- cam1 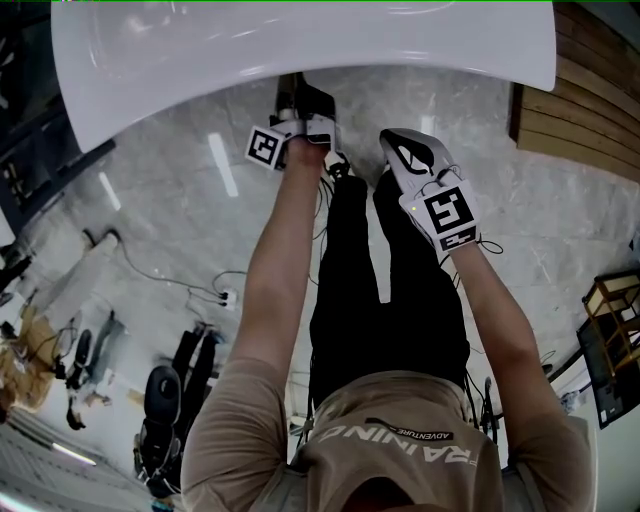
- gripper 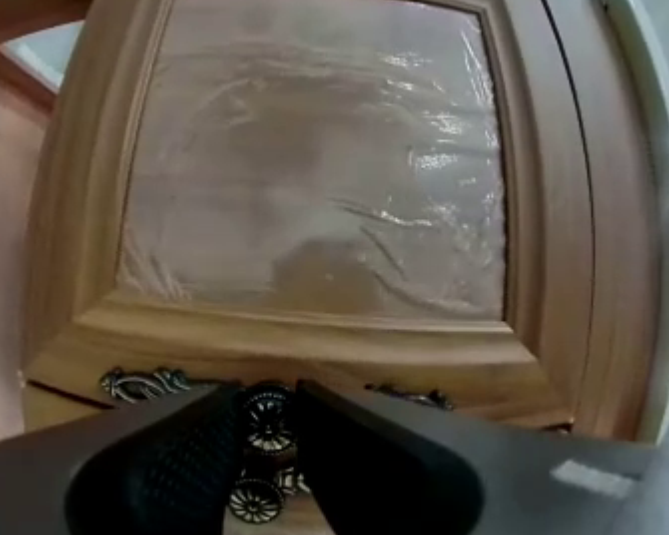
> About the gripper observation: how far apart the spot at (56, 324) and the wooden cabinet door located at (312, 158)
Estimated: 5.5 inches.
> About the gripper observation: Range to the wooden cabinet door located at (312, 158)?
I'd say 4.8 inches.
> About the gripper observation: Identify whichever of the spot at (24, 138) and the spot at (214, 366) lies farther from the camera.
The spot at (24, 138), it's more distant.
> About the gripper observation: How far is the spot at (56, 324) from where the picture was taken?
About 3.9 inches.
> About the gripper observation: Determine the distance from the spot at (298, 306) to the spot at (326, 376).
~1.2 inches
